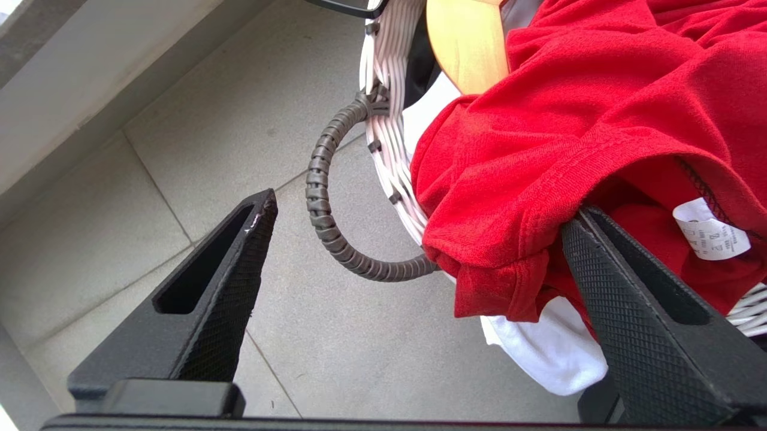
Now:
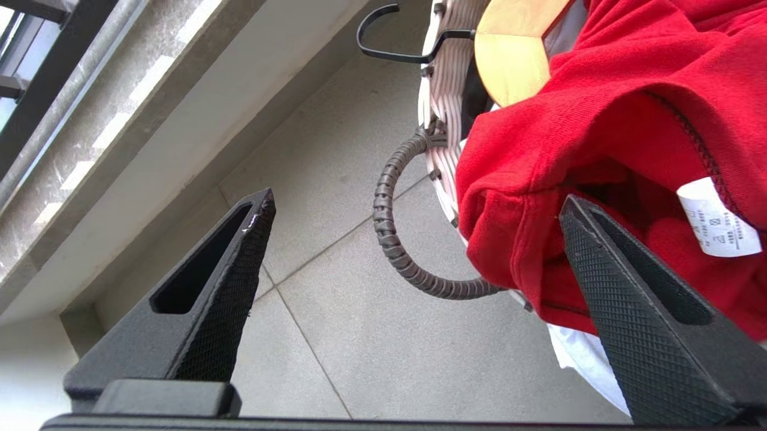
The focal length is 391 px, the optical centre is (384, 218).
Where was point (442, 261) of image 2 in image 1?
[373, 224]
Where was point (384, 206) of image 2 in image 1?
[319, 182]
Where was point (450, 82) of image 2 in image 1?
[396, 42]
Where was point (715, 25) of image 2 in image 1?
[673, 19]
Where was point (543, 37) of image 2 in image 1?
[500, 5]
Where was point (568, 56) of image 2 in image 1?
[528, 34]
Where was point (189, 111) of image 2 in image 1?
[77, 37]
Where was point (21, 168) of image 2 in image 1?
out of view
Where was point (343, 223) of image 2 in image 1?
[269, 180]
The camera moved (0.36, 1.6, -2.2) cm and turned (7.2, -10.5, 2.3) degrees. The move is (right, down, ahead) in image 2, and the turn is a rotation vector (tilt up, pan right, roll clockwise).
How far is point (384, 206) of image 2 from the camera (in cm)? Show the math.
In image 1: (319, 182)
Lens distortion: small
With the camera's turn undone = (319, 182) rotated by (-7.2, 10.5, -2.3) degrees = (391, 233)
Parallax in y = 233 - 206 = 27 px
Pixels from centre = 233 - 218 = 15 px
Depth = (focal length · move down - pixels from centre · move ahead) / parallax = (391 · 1.6 - 15 · (-2.2)) / 27 = (625.6 - (-33)) / 27 = 658.6 / 27 = 24.4 cm
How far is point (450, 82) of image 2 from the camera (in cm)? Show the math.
In image 1: (396, 42)
Lens distortion: small
With the camera's turn undone = (396, 42) rotated by (-7.2, 10.5, -2.3) degrees = (461, 94)
Parallax in y = 94 - 82 = 12 px
Pixels from centre = 94 - 218 = -124 px
Depth = (focal length · move down - pixels from centre · move ahead) / parallax = (391 · 1.6 - (-124) · (-2.2)) / 12 = (625.6 - 272.8) / 12 = 352.8 / 12 = 29.4 cm
